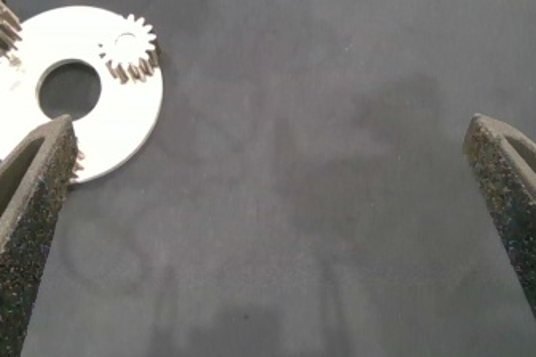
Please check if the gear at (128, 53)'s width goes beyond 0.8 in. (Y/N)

Y

